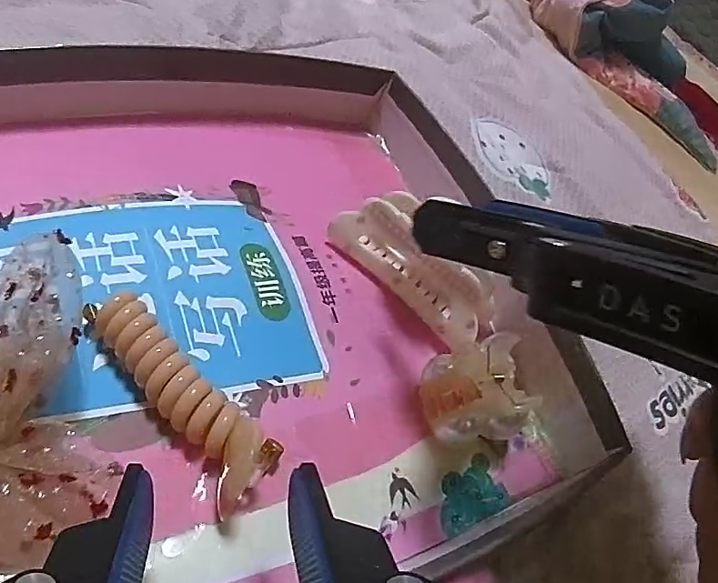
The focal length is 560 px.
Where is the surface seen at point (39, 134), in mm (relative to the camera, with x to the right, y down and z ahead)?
(-134, -73, 209)

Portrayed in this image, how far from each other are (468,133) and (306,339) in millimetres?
205

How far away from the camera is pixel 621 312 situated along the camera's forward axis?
117 mm

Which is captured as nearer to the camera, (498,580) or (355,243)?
(498,580)

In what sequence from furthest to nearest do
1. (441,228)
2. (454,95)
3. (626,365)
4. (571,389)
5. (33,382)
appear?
(454,95) → (626,365) → (571,389) → (441,228) → (33,382)

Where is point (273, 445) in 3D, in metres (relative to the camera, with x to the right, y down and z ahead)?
(-0.025, 0.046, 0.161)

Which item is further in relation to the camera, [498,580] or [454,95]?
[454,95]

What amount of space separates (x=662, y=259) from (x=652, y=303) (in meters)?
0.013

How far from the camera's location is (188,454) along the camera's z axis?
0.158m

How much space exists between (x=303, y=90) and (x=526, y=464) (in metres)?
0.208

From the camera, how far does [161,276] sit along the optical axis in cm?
19.0

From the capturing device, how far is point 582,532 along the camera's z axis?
0.212 meters

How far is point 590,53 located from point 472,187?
1.991 ft

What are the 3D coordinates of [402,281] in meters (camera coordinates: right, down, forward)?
(0.018, -0.004, 0.231)

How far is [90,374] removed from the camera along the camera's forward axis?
0.158m

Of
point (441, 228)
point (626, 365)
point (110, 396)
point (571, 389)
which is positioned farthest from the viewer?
point (626, 365)

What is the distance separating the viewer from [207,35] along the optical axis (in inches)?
11.72

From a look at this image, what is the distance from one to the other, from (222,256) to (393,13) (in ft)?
1.159

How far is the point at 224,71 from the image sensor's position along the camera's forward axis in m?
0.249

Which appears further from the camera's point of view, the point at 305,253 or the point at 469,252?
the point at 305,253

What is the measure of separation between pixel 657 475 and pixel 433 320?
5.99 inches

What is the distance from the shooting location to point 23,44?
22.9cm

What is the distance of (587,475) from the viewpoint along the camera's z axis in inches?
7.38
